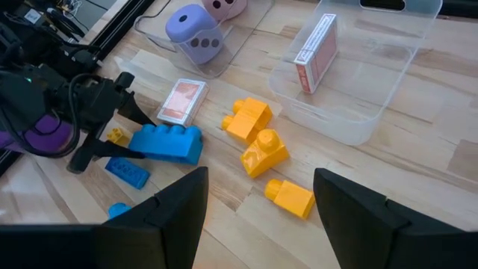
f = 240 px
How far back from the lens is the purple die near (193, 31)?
About 42.3 centimetres

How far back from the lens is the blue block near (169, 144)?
About 38.9 centimetres

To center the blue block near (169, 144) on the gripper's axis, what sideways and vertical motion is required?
12.3 centimetres to the left, then 9.5 centimetres down

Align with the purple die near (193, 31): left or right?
Left

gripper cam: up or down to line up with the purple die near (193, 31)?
Up

